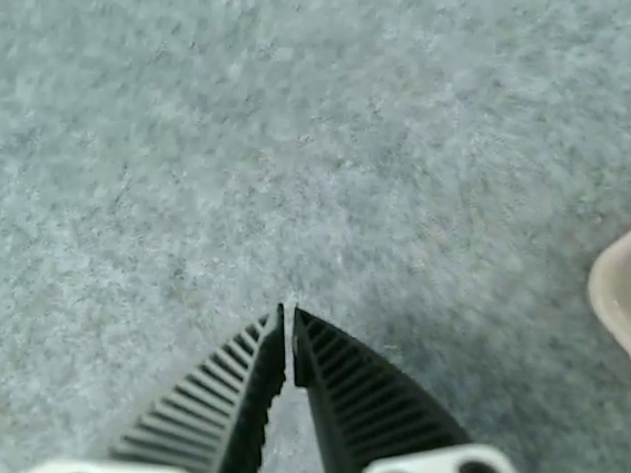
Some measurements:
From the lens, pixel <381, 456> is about 0.080 m away.
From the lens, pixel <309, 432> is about 0.154 m away.
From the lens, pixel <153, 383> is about 0.158 m away.
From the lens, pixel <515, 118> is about 0.176 m away.
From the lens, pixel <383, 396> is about 0.095 m away.
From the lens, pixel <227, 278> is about 0.164 m away.
